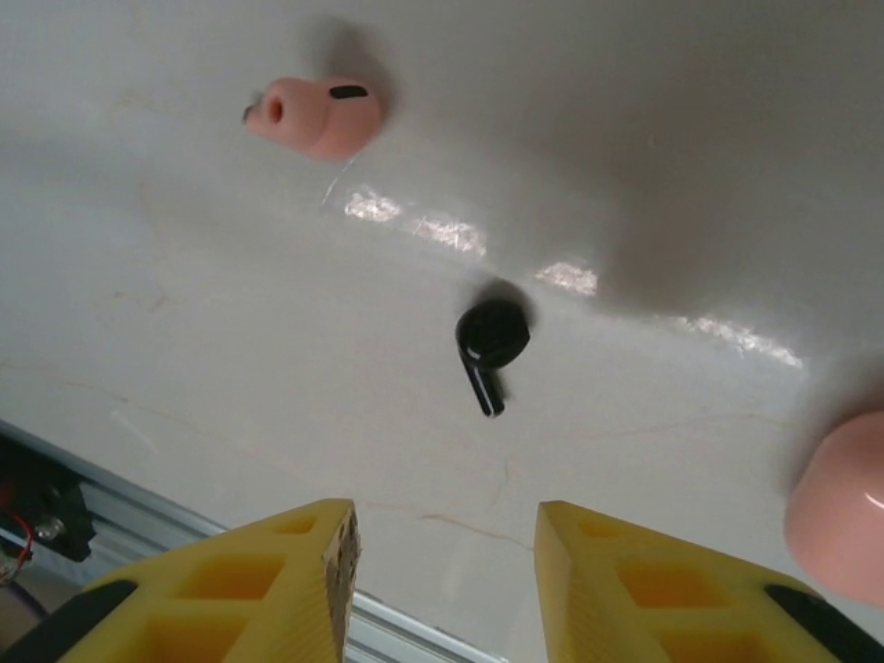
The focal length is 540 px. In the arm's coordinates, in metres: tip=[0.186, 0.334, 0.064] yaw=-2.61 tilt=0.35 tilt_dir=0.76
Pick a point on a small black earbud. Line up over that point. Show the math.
Small black earbud: at (492, 332)
Spot straight below the gripper: (512, 372)
Error right in the image: about -0.003 m
Error up in the image: about 0.016 m
Image right, in the arm's axes = (cos(yaw), sin(yaw)) = (cos(-2.61), sin(-2.61)) = (-0.862, -0.507)
Image up, in the arm's axes = (-sin(yaw), cos(yaw)) = (0.507, -0.862)
Move = error right * image right + error up * image up = -0.003 * (-0.862, -0.507) + 0.016 * (0.507, -0.862) = (0.011, -0.012) m
Goal = tip + move = (0.186, 0.334) + (0.011, -0.012) = (0.197, 0.322) m
Length of the move = sqrt(0.011^2 + (-0.012)^2) = 0.016 m
Lined up before the move (within 0.02 m)? 0.016 < 0.02, so yes
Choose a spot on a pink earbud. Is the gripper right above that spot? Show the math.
Pink earbud: at (326, 118)
Spot straight below the gripper: (512, 372)
Error right in the image: about -0.035 m
Error up in the image: about 0.060 m
Image right, in the arm's axes = (cos(yaw), sin(yaw)) = (cos(-2.61), sin(-2.61)) = (-0.862, -0.507)
Image up, in the arm's axes = (-sin(yaw), cos(yaw)) = (0.507, -0.862)
Move = error right * image right + error up * image up = -0.035 * (-0.862, -0.507) + 0.060 * (0.507, -0.862) = (0.061, -0.034) m
Goal = tip + move = (0.186, 0.334) + (0.061, -0.034) = (0.247, 0.300) m
Length of the move = sqrt(0.061^2 + (-0.034)^2) = 0.070 m
Lined up (within 0.02 m)? 0.070 >= 0.02, so no
